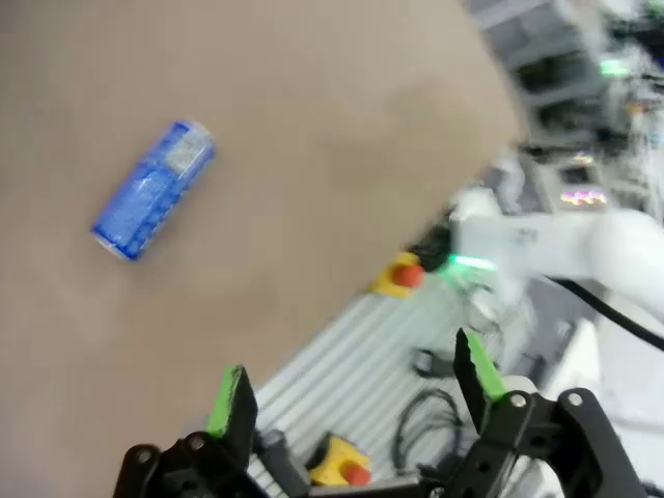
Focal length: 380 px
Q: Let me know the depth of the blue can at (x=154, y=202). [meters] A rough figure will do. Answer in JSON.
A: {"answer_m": 0.29}
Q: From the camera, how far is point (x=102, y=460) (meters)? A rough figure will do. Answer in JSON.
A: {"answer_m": 0.30}
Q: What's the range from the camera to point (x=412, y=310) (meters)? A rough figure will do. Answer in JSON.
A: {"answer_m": 0.68}
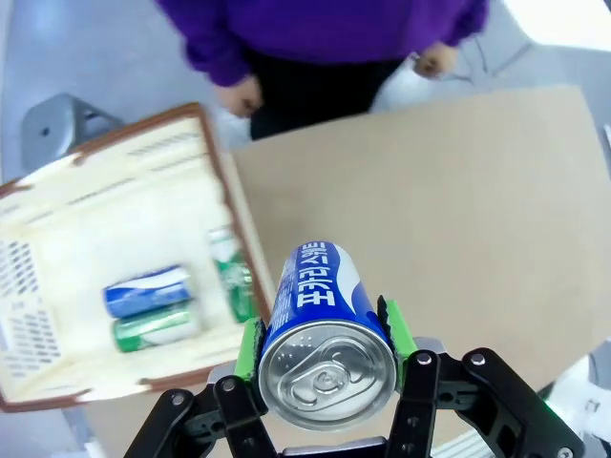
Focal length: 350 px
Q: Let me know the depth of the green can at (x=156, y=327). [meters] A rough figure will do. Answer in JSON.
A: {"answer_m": 0.44}
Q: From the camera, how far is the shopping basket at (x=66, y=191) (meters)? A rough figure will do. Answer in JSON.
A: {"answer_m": 0.36}
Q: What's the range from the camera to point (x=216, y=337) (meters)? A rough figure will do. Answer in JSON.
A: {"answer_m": 0.43}
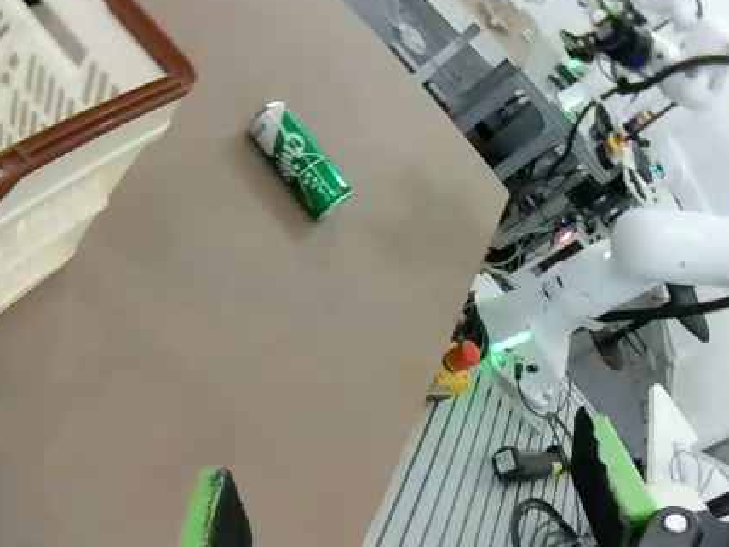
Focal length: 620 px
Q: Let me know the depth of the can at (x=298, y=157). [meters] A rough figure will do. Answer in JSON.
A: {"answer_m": 0.65}
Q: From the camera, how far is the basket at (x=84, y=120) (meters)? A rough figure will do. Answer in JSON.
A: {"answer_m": 0.26}
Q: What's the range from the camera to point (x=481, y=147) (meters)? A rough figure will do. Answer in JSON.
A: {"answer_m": 3.04}
